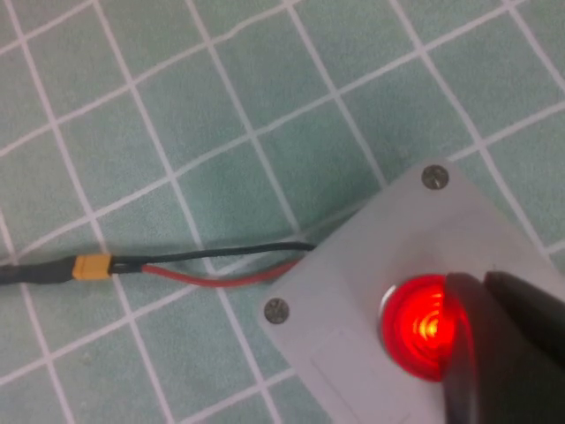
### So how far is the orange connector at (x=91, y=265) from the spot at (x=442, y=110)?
Approximately 16.0 centimetres

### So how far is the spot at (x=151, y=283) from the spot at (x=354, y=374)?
Approximately 11.1 centimetres

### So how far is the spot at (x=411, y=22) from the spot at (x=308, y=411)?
Approximately 16.7 centimetres

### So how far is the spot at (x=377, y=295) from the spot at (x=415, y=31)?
Approximately 13.3 centimetres

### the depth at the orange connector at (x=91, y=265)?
Approximately 22.7 centimetres

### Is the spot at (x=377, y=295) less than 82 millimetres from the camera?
No

